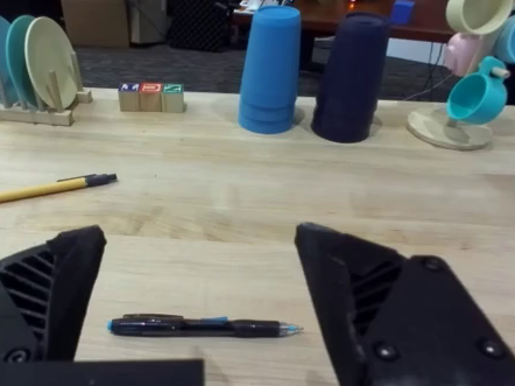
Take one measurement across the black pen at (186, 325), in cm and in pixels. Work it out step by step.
Physical size ≈ 14.4 cm
Edges: (108, 324), (300, 327)
Size in the image = √((300 - 108)² + (327 - 324)²) = 192 px
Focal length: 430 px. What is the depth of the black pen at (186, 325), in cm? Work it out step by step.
Depth = focal length × physical size / size in the image = 430 × 14.4 / 192 = 32.2 cm
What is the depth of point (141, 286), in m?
0.357
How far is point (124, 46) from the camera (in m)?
3.145
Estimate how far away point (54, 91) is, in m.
0.540
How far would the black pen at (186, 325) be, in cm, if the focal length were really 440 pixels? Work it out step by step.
Depth = focal length × physical size / size in the image = 440 × 14.4 / 192 = 33.0 cm
